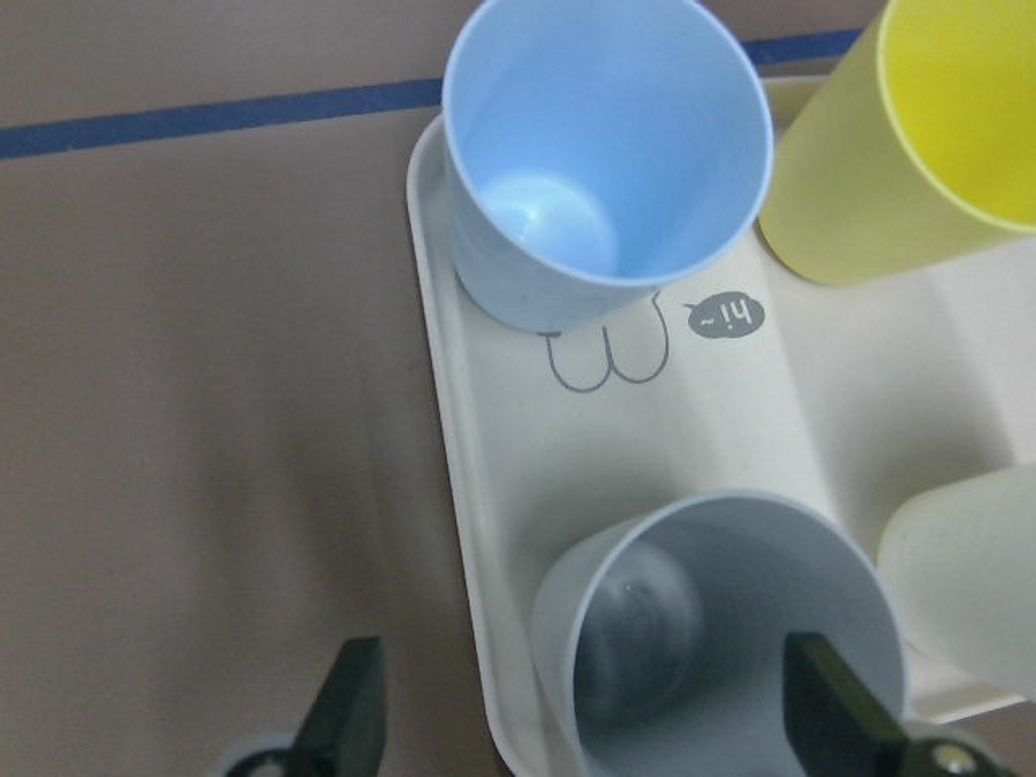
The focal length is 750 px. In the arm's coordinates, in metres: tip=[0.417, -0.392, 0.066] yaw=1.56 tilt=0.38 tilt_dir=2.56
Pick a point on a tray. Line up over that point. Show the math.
Tray: pixel (844, 400)
Spot straight below the gripper: (569, 655)
Gap right in the image ≈ 0.117 m
Gap up in the image ≈ 0.072 m
Image right, in the arm's axes = (cos(yaw), sin(yaw)) = (cos(1.56), sin(1.56)) = (0.011, 1.000)
Image up, in the arm's axes = (-sin(yaw), cos(yaw)) = (-1.000, 0.011)
Move = gap right × image right + gap up × image up = 0.117 × (0.011, 1.000) + 0.072 × (-1.000, 0.011) = (-0.071, 0.118) m
Goal = tip + move = (0.417, -0.392) + (-0.071, 0.118) = (0.346, -0.274) m
Length of the move = √((-0.071)² + 0.118²) = 0.138 m
Lined up to begin with (within 0.02 m)? 0.138 ≥ 0.02, so no
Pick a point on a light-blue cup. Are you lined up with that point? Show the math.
Light-blue cup: pixel (609, 136)
Spot straight below the gripper: (569, 655)
Gap right in the image ≈ 0.021 m
Gap up in the image ≈ 0.141 m
Image right, in the arm's axes = (cos(yaw), sin(yaw)) = (cos(1.56), sin(1.56)) = (0.011, 1.000)
Image up, in the arm's axes = (-sin(yaw), cos(yaw)) = (-1.000, 0.011)
Move = gap right × image right + gap up × image up = 0.021 × (0.011, 1.000) + 0.141 × (-1.000, 0.011) = (-0.141, 0.023) m
Goal = tip + move = (0.417, -0.392) + (-0.141, 0.023) = (0.276, -0.369) m
Length of the move = √((-0.141)² + 0.023²) = 0.143 m
Lined up (within 0.02 m)? 0.143 ≥ 0.02, so no
